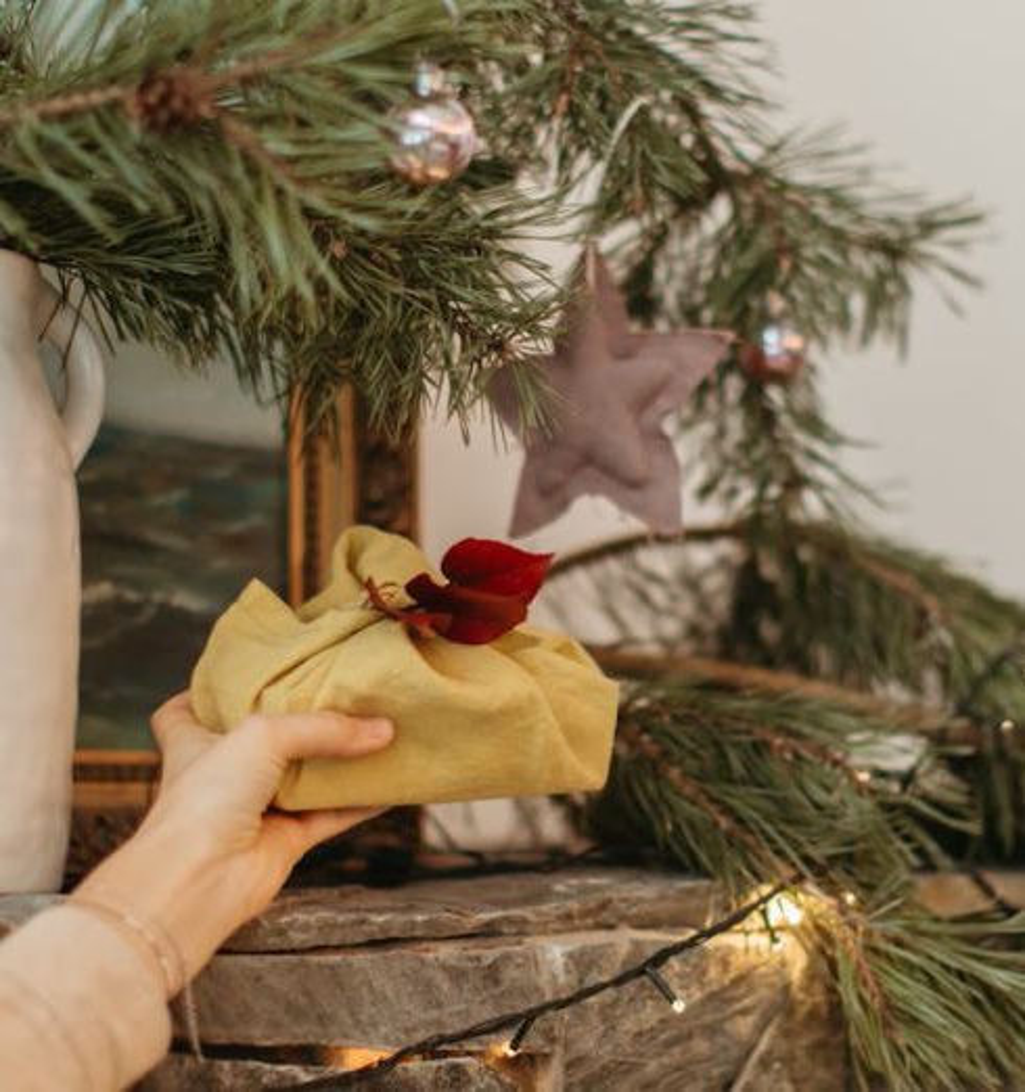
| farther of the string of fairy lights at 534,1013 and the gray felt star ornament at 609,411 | the gray felt star ornament |
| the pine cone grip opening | 36 millimeters |
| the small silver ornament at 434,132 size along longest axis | 58 millimeters |
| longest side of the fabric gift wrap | 206 millimeters |
